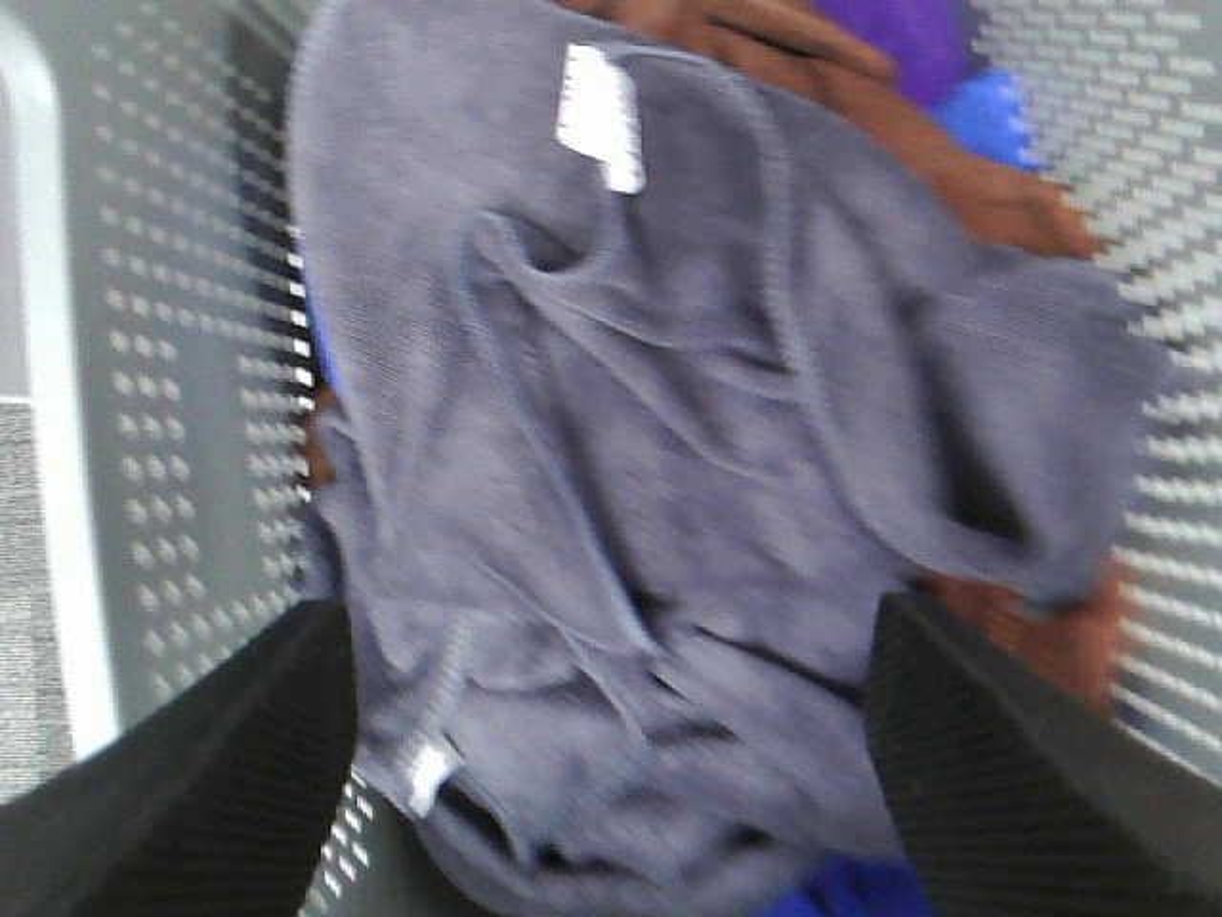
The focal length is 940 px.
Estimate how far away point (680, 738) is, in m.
0.280
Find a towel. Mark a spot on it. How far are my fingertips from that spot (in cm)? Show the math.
Where the fingertips would meet: pixel (606, 664), depth ≈ 12.1 cm
Towel: pixel (650, 440), depth ≈ 28.2 cm
Forward = object depth − fingertip depth = 28.2 − 12.1 = 16.1 cm
Right of the fingertips ≈ 1.3 cm
Down from the fingertips ≈ -2.5 cm
Straight-line distance = √(forward² + right² + down²) = √(16.1² + 1.3² + (-2.5)²) = 16.3 cm
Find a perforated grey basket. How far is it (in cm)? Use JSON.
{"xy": [174, 383], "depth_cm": 25.2}
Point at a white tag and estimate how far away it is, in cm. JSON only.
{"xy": [596, 115], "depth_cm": 23.8}
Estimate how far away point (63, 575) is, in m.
0.213
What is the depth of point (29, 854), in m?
0.066
